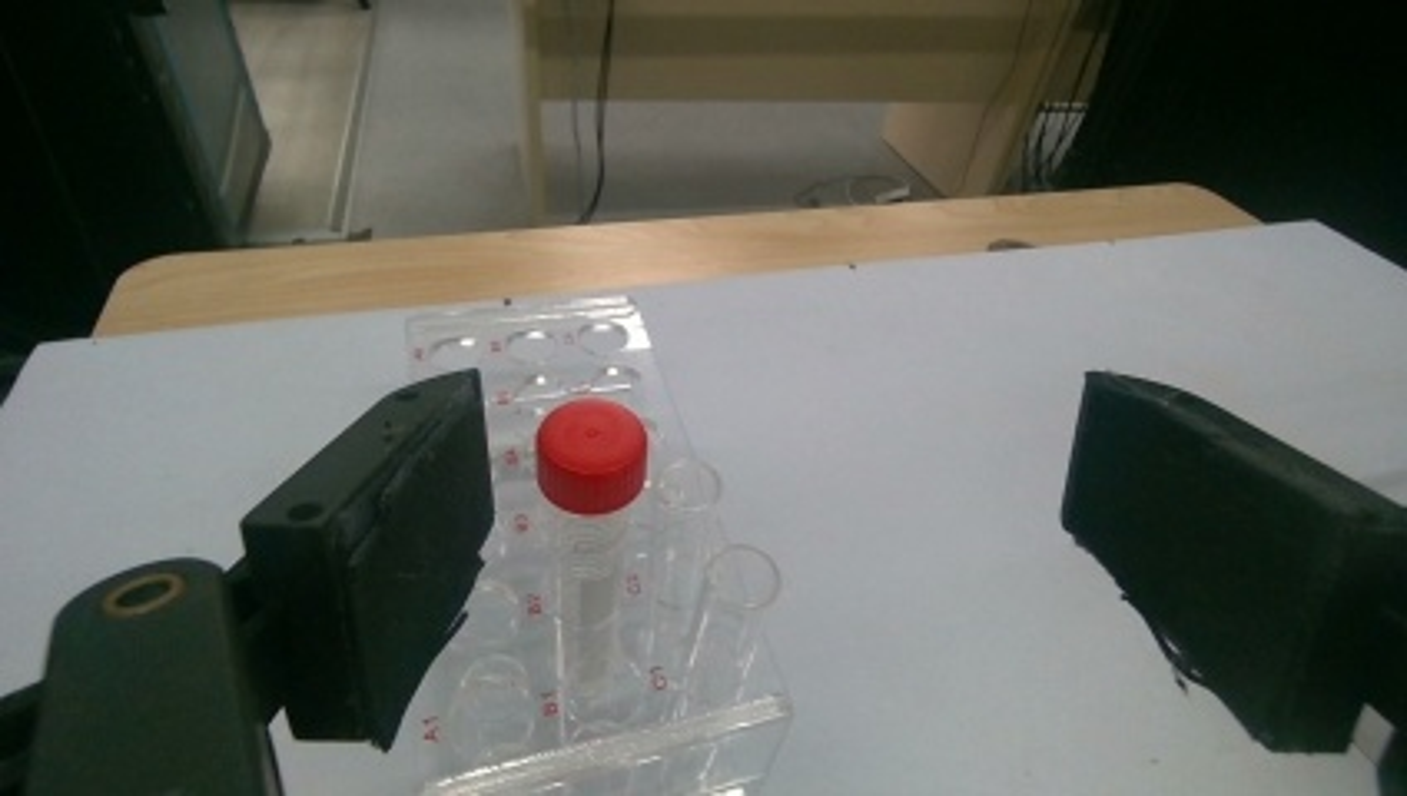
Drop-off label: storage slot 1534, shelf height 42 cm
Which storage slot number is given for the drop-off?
The drop-off is storage slot 1534.

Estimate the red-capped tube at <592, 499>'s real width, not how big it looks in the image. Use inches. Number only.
0.8

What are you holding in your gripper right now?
Nothing; the gripper's jaws are open and empty.

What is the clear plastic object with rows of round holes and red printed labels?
A test tube rack

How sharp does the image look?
Slightly soft and grainy

